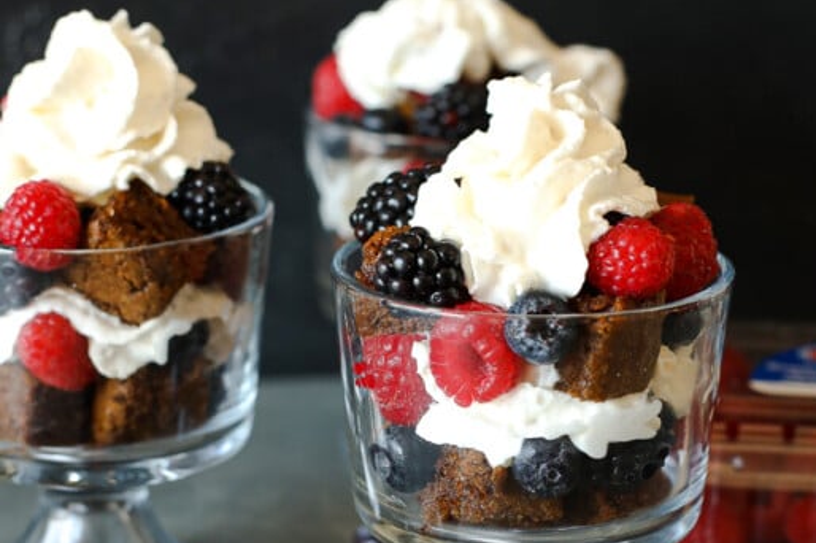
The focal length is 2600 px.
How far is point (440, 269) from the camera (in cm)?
58.5
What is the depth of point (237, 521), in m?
0.75
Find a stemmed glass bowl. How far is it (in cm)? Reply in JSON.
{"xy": [518, 534], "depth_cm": 60.0}
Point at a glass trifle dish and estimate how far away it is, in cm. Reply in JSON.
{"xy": [529, 405], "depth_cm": 58.3}
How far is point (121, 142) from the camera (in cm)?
64.8
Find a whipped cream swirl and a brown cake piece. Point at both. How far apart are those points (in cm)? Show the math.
Whipped cream swirl: at (459, 48), depth ≈ 76.3 cm
Brown cake piece: at (135, 256), depth ≈ 63.1 cm
Gap across the image ≈ 10.3 cm
Depth gap = 76.3 - 63.1 = 13.2 cm
Total distance = √(gap across the image² + depth gap²) = √(10.3² + 13.2²) = 16.7 cm
